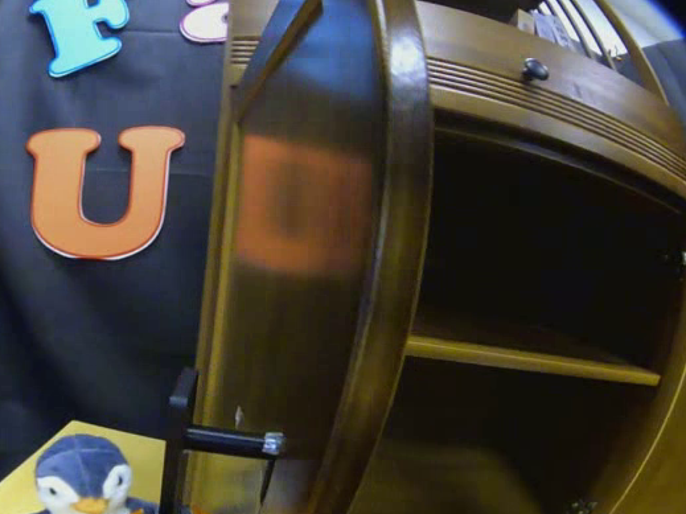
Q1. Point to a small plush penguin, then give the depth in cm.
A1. x=77, y=496, 25 centimeters

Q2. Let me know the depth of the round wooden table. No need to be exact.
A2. I can't see the round wooden table here.

